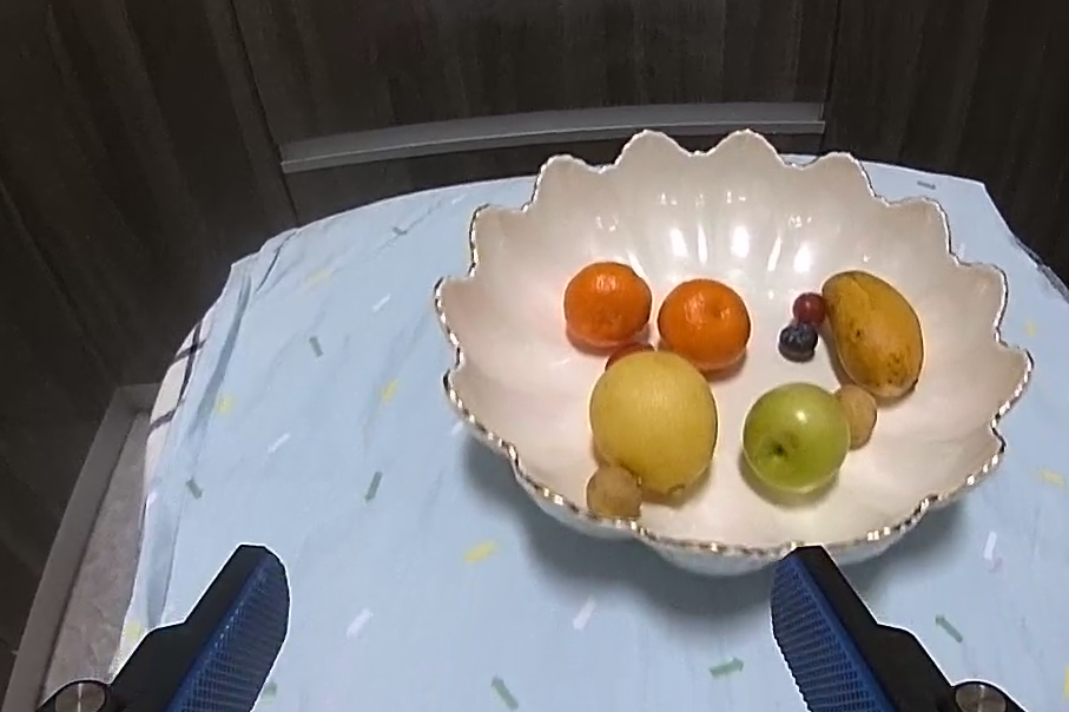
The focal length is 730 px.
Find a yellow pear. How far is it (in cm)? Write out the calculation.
Location: (653, 422)
Edges: (598, 377), (710, 463)
Apparent size = √((710 − 598)² + (463 − 377)²) = 141 px
True size ≈ 6.0 cm
Distance from the camera = focal length × true size / apparent size = 730 × 6.0 / 141 = 31.1 cm
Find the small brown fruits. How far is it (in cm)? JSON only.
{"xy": [615, 493], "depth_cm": 28.3}
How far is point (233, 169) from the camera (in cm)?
71.9
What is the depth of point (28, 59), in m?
0.59
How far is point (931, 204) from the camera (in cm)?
34.8
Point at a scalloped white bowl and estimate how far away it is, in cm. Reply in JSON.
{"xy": [727, 222], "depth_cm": 41.2}
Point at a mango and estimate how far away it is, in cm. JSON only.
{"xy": [875, 334], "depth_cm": 32.4}
